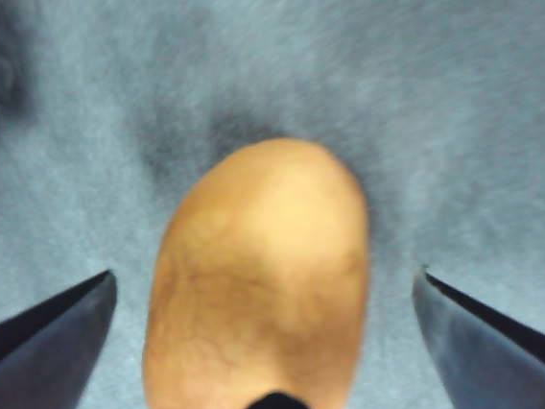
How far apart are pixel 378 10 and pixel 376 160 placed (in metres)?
0.047

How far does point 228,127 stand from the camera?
0.150m

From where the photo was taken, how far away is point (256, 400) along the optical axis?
0.241 ft

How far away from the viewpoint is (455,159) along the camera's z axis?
13.7cm

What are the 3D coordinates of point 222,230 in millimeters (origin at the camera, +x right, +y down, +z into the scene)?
(-12, 6, 100)

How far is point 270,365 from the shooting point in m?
0.092

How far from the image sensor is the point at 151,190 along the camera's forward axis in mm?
161

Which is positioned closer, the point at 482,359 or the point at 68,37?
the point at 482,359

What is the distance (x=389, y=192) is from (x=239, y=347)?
75mm

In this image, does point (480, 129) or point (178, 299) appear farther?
point (480, 129)

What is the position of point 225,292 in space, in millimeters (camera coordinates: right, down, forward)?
(-11, 19, 96)

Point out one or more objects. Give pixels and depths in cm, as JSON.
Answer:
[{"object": "potato", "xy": [259, 276], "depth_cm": 9.5}]

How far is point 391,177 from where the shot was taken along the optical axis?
142 millimetres

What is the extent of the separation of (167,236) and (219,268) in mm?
25

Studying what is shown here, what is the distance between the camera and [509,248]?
13.8 centimetres

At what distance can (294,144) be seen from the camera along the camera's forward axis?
11.8 centimetres

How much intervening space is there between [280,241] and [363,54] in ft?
0.242

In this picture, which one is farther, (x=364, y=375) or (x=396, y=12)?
(x=364, y=375)
